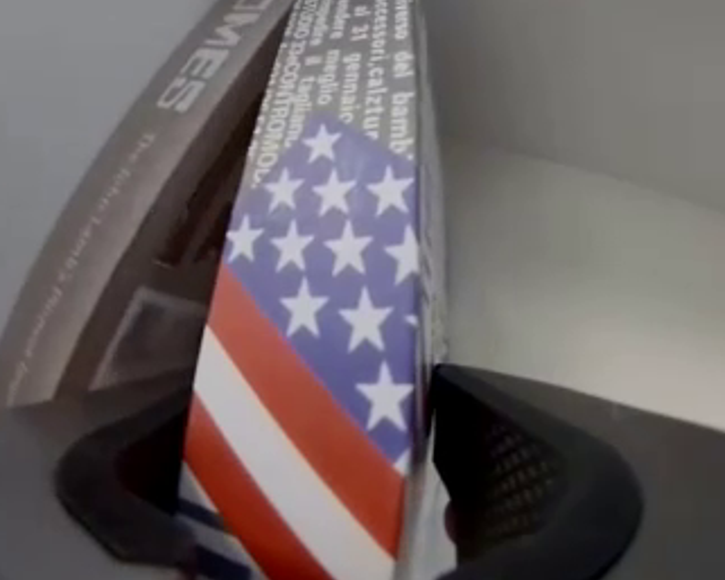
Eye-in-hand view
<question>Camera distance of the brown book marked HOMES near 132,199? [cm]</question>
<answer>7.7</answer>
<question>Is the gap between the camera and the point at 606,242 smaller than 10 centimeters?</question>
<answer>no</answer>
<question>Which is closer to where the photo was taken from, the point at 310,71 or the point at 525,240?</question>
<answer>point at 310,71</answer>
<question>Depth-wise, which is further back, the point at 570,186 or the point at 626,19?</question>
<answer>point at 570,186</answer>
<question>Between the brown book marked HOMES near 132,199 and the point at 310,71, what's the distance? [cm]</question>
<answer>5.8</answer>
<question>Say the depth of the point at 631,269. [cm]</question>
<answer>19.4</answer>
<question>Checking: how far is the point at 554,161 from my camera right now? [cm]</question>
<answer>21.6</answer>
